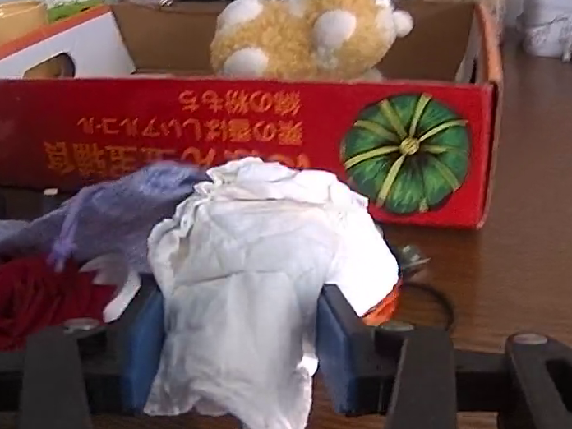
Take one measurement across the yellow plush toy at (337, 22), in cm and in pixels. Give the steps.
Physical span ≈ 11.0 cm
Opposite edges: (216, 21), (413, 24)
Span in the image = √((413 − 216)² + (24 − 21)²) = 197 px
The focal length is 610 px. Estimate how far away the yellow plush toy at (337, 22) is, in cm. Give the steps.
Distance = focal length × physical span / span in the image = 610 × 11.0 / 197 = 34.1 cm
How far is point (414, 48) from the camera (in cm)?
46.9
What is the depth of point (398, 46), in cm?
47.3
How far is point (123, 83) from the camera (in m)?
0.302
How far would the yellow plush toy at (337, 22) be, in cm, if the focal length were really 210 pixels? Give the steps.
Distance = focal length × physical span / span in the image = 210 × 11.0 / 197 = 11.7 cm
